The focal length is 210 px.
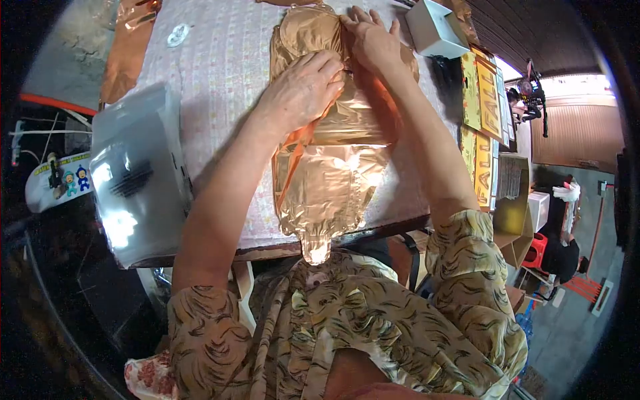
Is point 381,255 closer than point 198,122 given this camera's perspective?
No

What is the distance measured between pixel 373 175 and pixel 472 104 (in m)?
0.265

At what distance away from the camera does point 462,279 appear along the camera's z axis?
0.191m

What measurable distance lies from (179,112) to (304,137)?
207mm

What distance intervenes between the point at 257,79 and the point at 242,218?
0.212 metres

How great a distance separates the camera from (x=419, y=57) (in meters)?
0.299

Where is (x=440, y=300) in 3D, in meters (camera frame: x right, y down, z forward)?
(0.164, 0.132, 0.209)

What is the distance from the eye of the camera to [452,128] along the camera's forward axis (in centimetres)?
33.0

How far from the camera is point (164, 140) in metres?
0.245

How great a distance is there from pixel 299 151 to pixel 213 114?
147 millimetres

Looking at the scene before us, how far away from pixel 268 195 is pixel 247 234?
67mm

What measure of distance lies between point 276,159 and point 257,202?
0.070m

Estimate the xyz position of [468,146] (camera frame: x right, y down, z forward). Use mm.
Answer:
(317, -110, 332)

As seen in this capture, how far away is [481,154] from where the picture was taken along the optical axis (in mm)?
339

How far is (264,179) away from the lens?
0.961 feet

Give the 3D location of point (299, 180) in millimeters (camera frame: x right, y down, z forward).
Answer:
(-24, -28, 301)

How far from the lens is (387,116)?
32.3 cm

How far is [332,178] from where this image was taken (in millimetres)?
309

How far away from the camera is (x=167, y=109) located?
0.797 feet
